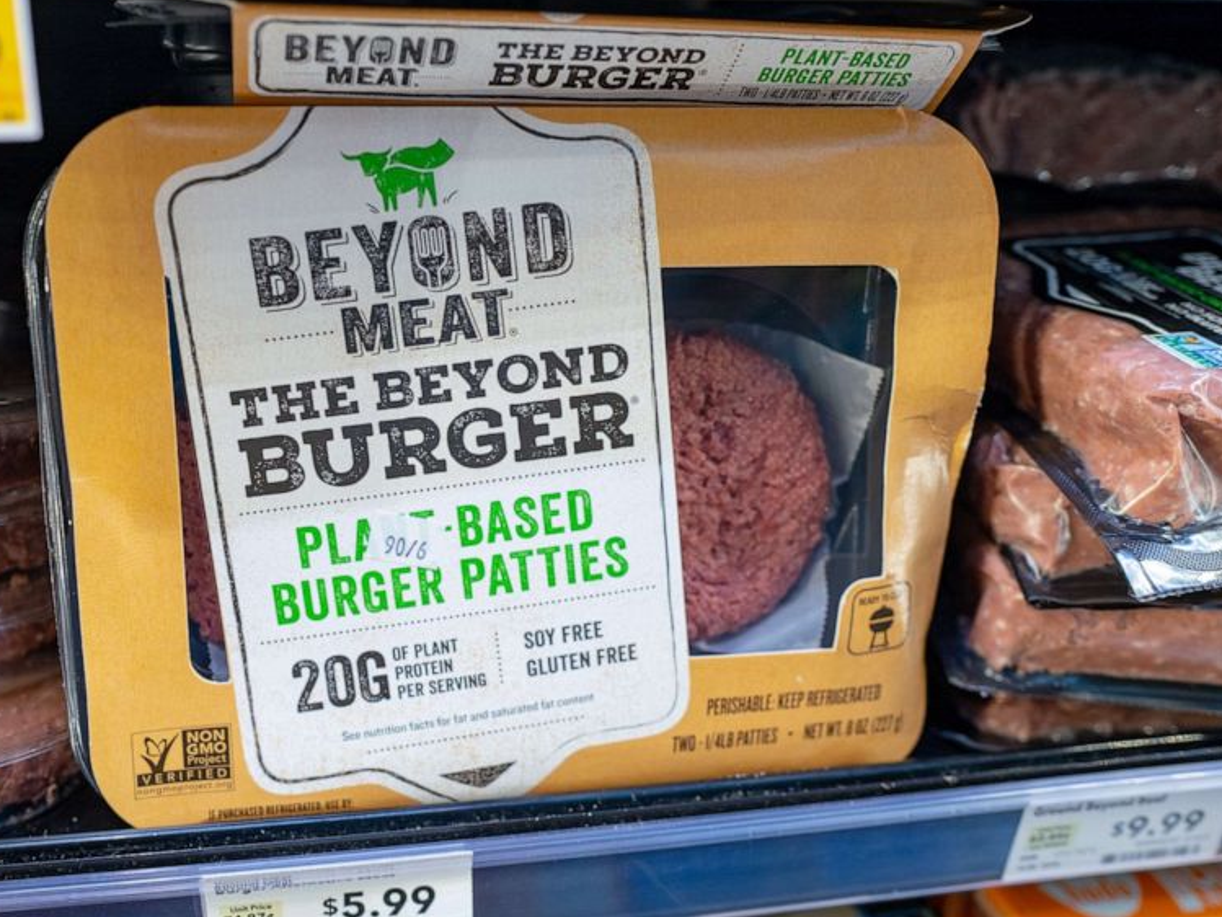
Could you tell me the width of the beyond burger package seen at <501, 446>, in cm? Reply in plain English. The breadth of the beyond burger package seen at <501, 446> is about 22.8 cm.
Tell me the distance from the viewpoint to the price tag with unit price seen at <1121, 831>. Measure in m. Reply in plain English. Measured from the camera, the price tag with unit price seen at <1121, 831> is 0.441 m away.
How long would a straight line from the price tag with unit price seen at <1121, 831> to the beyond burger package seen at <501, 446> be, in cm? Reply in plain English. The actual distance between the price tag with unit price seen at <1121, 831> and the beyond burger package seen at <501, 446> is close to 20.3 cm.
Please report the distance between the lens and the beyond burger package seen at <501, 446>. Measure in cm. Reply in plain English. The distance between the lens and the beyond burger package seen at <501, 446> is 39.4 cm.
